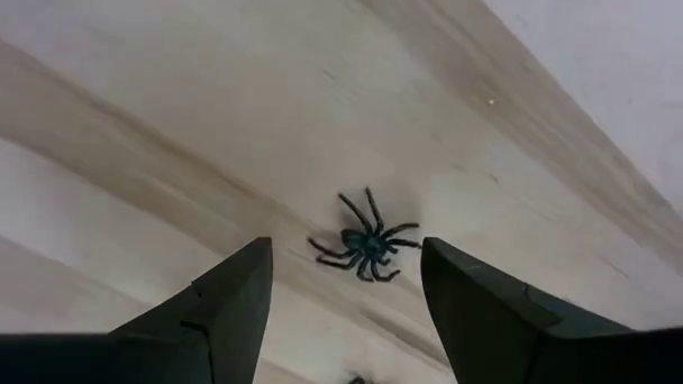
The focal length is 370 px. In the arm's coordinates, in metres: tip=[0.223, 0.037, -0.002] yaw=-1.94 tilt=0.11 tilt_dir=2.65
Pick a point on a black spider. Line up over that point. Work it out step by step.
Black spider: pixel (366, 244)
Spot straight below the gripper: (355, 250)
Error right in the picture ≈ 0.003 m
Error up in the picture ≈ 0.002 m
Picture right, in the arm's axes = (cos(yaw), sin(yaw)) = (cos(-1.94), sin(-1.94)) = (-0.361, -0.933)
Picture up, in the arm's axes = (-sin(yaw), cos(yaw)) = (0.933, -0.361)
Move = error right × picture right + error up × picture up = 0.003 × (-0.361, -0.933) + 0.002 × (0.933, -0.361) = (0.001, -0.004) m
Target = tip + move = (0.223, 0.037) + (0.001, -0.004) = (0.224, 0.033) m
Length of the move = √(0.001² + (-0.004)²) = 0.004 m
Lined up to begin with (within 0.02 m)? 0.004 < 0.02, so yes
